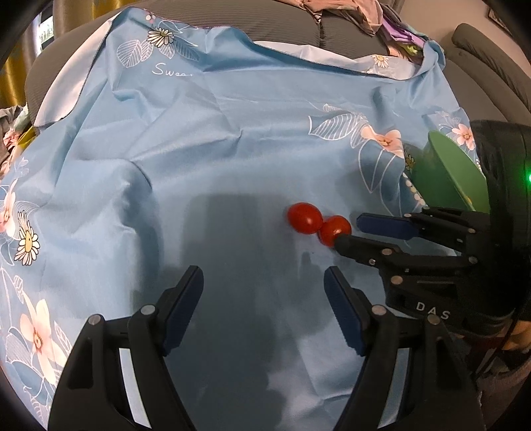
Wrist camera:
I'm curious how wide the red tomato at (305, 217) is. (Unit: centimetres) No need to be exact. Answer in JSON. Answer: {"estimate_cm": 3}
I want to know how far the red tomato at (305, 217) is from the camera. (Unit: centimetres) No need to be exact. Answer in JSON. Answer: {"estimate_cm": 16}
Depth to the blue cloth, please. (Unit: centimetres) No need to be exact. Answer in JSON. Answer: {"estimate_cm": 18}
